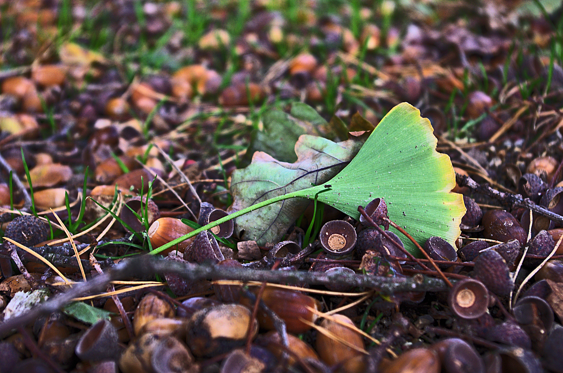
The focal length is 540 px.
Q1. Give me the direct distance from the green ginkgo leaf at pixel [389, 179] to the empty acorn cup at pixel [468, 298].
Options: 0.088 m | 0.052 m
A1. 0.052 m

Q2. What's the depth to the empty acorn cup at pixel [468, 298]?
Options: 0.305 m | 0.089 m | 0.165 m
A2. 0.165 m

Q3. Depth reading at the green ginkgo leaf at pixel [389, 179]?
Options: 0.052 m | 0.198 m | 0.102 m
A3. 0.198 m

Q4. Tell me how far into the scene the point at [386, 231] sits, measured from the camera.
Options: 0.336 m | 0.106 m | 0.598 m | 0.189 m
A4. 0.189 m

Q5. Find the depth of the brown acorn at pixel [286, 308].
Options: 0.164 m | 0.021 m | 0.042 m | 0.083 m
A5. 0.164 m

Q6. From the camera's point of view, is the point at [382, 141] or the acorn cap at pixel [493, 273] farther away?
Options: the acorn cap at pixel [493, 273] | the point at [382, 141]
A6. the point at [382, 141]

